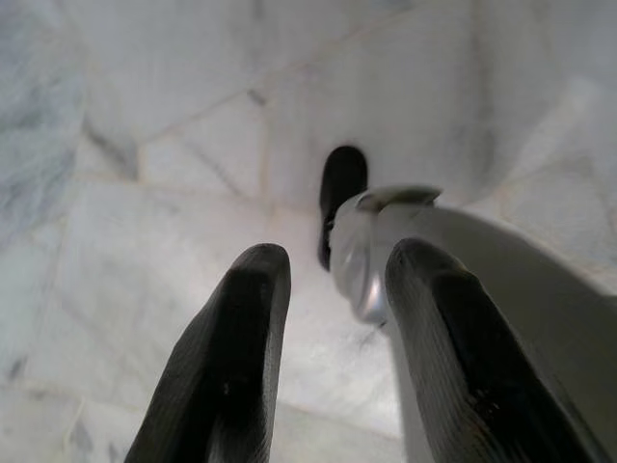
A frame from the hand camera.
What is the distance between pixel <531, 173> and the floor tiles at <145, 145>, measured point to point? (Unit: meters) Straight line: 0.624 meters.
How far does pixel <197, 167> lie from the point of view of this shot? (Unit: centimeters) Somewhere near 63.1 centimeters.
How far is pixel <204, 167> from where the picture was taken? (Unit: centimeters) I'd estimate 63.0 centimeters.
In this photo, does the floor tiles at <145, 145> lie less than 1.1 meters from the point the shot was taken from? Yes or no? Yes
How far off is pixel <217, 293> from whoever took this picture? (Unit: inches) About 2.9 inches.
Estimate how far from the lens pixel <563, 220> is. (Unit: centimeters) That's 64.2 centimeters.
